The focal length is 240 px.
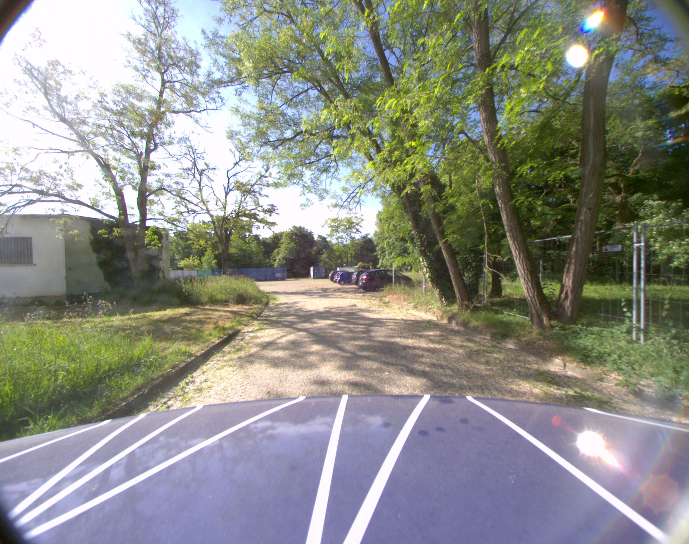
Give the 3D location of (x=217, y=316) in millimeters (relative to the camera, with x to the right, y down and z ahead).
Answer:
(-5018, 1622, 9444)

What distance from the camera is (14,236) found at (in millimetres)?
11679

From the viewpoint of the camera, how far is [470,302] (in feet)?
25.9

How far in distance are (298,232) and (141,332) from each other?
56859 millimetres

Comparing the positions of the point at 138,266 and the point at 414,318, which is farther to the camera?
the point at 138,266

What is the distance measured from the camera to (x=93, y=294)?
13.7m

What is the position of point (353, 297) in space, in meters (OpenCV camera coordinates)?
(0.50, 1.47, 15.35)

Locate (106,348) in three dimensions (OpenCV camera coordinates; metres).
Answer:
(-3.67, 1.13, 3.72)

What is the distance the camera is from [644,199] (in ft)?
62.8

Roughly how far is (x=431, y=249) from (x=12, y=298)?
769 inches

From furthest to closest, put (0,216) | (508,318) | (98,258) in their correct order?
1. (98,258)
2. (0,216)
3. (508,318)

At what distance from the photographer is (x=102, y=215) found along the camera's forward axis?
12207 mm

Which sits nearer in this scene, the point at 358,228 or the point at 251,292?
the point at 251,292

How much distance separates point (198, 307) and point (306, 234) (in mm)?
52508

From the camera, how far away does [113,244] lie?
14.9 meters

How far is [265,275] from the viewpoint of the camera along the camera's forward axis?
47105 mm

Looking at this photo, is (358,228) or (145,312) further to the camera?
(358,228)

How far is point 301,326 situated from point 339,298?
7370mm

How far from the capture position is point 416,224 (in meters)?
8.29

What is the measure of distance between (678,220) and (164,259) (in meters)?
36.9

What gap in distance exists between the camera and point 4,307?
38.0ft

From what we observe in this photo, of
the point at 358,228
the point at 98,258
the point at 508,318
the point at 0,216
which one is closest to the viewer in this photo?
the point at 508,318

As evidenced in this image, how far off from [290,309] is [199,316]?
3812 mm
